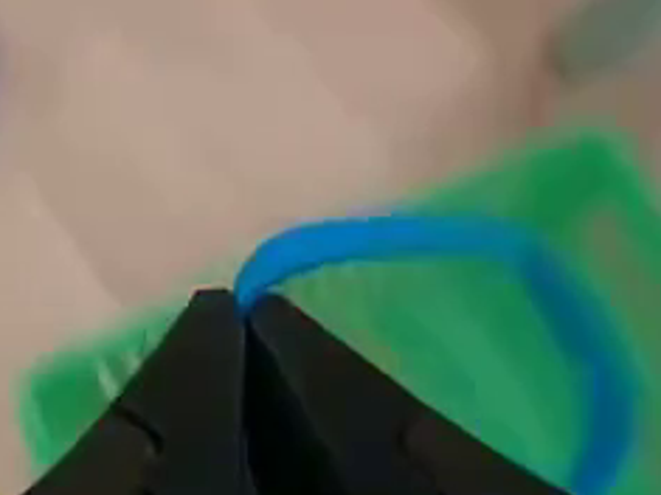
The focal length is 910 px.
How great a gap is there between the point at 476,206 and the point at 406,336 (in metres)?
0.05

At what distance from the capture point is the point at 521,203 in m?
0.25

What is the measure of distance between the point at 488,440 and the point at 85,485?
217 mm

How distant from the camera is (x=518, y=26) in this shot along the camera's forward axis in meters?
0.30

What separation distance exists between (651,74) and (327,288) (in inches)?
5.05

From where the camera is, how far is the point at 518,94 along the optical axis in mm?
298

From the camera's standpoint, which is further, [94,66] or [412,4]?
[412,4]

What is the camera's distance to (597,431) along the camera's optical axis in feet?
0.89

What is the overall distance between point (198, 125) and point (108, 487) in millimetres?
222

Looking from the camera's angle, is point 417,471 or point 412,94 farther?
point 412,94

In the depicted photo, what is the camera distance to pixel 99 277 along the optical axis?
10.11 inches

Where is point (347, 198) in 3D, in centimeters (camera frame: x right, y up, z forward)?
(0.4, 1.5, 27.8)

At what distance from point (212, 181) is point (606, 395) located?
0.404 feet

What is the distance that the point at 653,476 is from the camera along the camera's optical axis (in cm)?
26.5

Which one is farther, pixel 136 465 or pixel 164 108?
pixel 164 108

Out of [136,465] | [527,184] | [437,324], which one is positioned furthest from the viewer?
[437,324]

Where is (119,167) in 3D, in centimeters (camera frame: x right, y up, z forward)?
(-6.3, 2.4, 26.6)

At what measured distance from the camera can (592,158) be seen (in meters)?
0.23

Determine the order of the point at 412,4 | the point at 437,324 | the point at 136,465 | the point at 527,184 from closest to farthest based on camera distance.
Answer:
1. the point at 136,465
2. the point at 527,184
3. the point at 437,324
4. the point at 412,4

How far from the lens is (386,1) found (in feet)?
0.98

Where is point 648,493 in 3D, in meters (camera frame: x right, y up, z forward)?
(0.082, -0.065, 0.268)

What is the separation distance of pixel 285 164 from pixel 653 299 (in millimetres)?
105

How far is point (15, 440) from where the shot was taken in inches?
9.49
